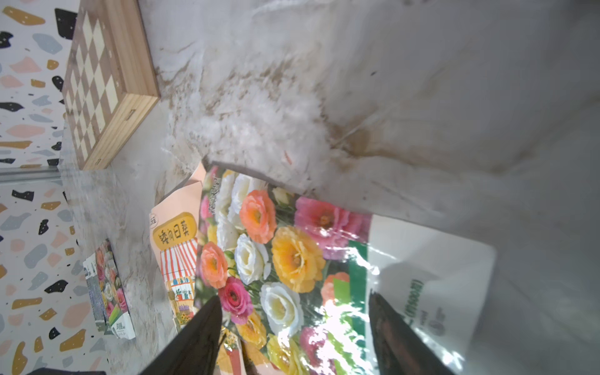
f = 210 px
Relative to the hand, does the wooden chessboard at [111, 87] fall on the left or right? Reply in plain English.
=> That's left.
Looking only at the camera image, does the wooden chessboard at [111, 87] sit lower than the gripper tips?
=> No.
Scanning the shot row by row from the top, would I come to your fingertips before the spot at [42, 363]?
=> Yes.
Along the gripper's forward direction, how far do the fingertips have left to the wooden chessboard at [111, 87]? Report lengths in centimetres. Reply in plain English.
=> Approx. 15.0 cm.
